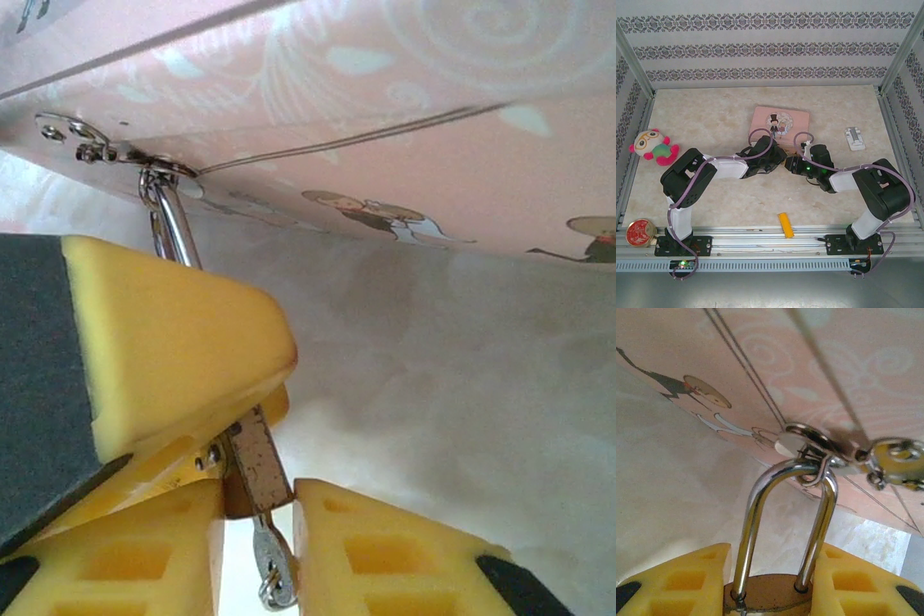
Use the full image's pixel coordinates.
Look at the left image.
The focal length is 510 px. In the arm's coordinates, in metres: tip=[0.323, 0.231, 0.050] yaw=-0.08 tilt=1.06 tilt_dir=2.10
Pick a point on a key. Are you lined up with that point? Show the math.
Key: at (273, 566)
Spot straight below the gripper: (260, 503)
Offset right in the image ≈ 0.000 m
Offset up in the image ≈ -0.011 m
Image right, in the arm's axes = (cos(yaw), sin(yaw)) = (cos(-0.08), sin(-0.08)) = (0.997, -0.080)
Image up, in the arm's axes = (-sin(yaw), cos(yaw)) = (0.080, 0.997)
Move = offset right × image right + offset up × image up = 0.000 × (0.997, -0.080) + (-0.011) × (0.080, 0.997) = (-0.001, -0.011) m
Target = tip + move = (0.323, 0.231) + (-0.001, -0.011) = (0.322, 0.220) m
Length of the move = √((-0.001)² + (-0.011)²) = 0.011 m
Lined up (within 0.02 m)? 0.011 < 0.02, so yes
